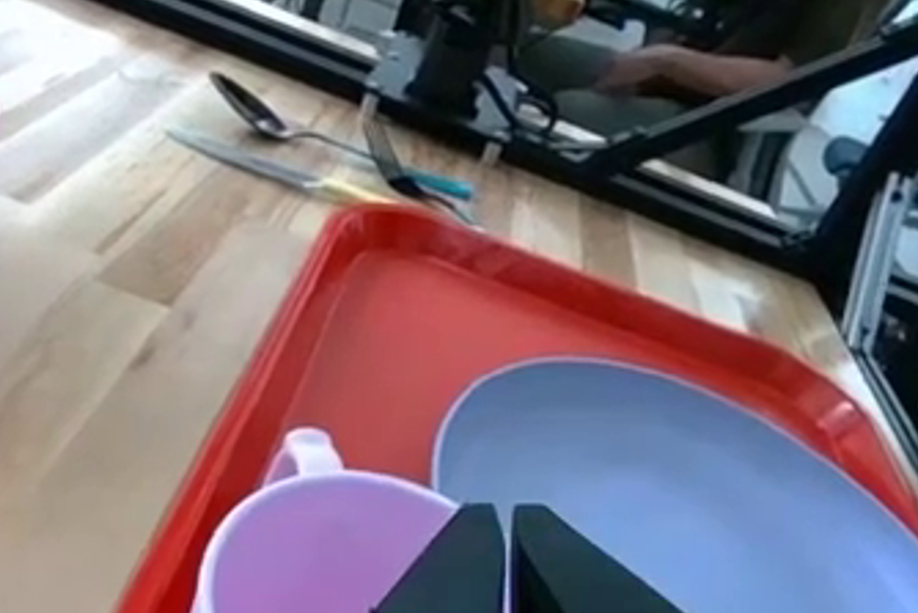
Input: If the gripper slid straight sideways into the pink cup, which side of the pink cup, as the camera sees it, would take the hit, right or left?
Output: Right.
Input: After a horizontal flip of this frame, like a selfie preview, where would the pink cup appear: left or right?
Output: Right.
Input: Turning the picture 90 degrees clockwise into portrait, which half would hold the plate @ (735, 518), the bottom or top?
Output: Bottom.
